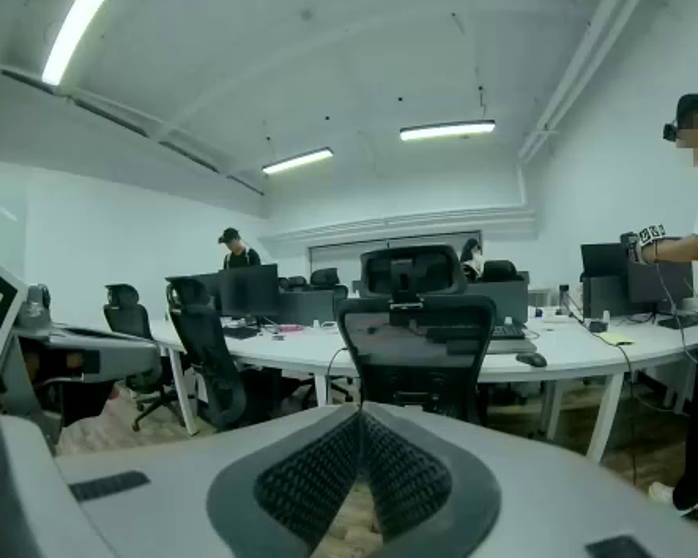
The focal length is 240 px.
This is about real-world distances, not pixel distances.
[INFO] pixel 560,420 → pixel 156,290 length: 4.57 metres
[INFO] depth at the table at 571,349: 0.70 metres
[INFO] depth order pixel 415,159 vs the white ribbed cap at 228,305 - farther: Can't see any white ribbed cap
